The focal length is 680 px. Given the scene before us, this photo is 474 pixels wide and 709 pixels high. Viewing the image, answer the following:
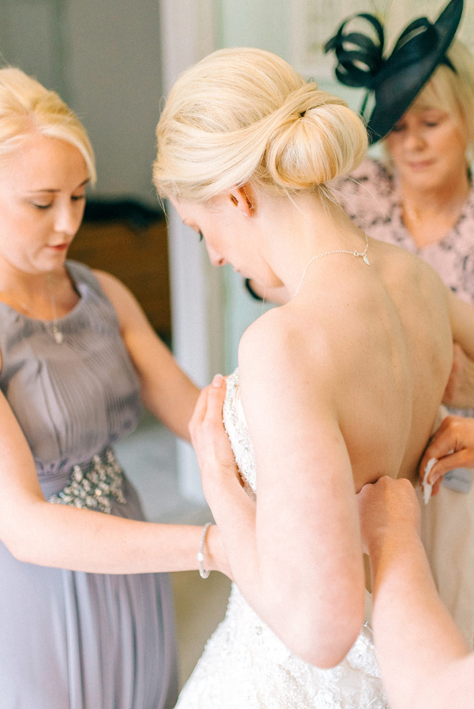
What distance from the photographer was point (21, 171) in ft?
4.01

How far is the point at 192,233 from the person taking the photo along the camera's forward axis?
2718 millimetres

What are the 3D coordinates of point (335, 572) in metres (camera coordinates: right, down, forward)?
(0.10, 0.23, 0.72)

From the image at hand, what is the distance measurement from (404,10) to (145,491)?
7.36 feet

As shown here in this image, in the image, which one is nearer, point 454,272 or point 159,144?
point 159,144

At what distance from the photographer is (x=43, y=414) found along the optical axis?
1.24m

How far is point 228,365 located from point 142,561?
1840mm

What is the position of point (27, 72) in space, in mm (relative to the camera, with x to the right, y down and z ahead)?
(-1480, -1992, 4819)

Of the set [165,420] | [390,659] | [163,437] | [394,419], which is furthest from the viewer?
[163,437]

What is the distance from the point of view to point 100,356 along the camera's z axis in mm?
1386

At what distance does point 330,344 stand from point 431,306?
0.30 metres

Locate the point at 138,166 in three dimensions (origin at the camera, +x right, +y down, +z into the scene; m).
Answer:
(-0.80, -1.53, 5.53)

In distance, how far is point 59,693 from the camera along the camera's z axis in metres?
1.23

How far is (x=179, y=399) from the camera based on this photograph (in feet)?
4.93

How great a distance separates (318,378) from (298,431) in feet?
0.24

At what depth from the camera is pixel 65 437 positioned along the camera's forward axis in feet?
4.19

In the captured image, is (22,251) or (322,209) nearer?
(322,209)

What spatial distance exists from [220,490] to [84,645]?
55 cm

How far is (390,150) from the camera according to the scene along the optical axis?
1714 mm

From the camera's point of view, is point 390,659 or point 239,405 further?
point 239,405

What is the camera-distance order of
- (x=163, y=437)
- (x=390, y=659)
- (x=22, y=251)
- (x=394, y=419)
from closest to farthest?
(x=390, y=659) < (x=394, y=419) < (x=22, y=251) < (x=163, y=437)

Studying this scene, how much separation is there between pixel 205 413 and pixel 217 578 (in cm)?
166

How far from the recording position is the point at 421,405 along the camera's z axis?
1.02 metres
